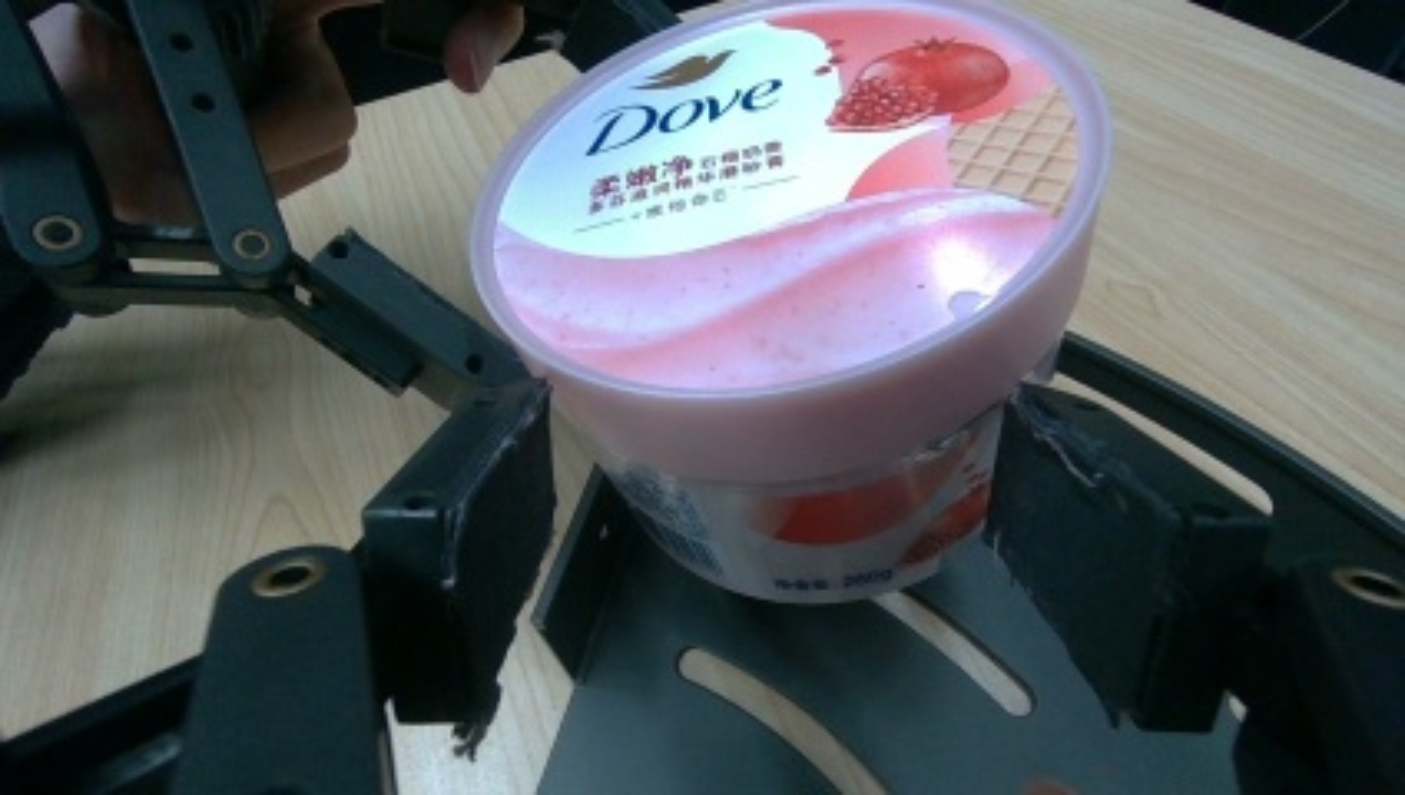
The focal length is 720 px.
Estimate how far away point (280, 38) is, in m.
0.158
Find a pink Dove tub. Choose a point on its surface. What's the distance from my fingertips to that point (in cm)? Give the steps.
Where the fingertips would meet: pixel (758, 438), depth ≈ 11.2 cm
Pink Dove tub: pixel (783, 236), depth ≈ 8.6 cm
Forward = object depth − fingertip depth = 8.6 − 11.2 = -2.6 cm
Right of the fingertips ≈ 0.1 cm
Down from the fingertips ≈ -2.6 cm
Total distance = √(forward² + right² + down²) = √((-2.6)² + 0.1² + (-2.6)²) = 3.7 cm
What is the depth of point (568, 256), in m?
0.091
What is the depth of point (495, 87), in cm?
38.6
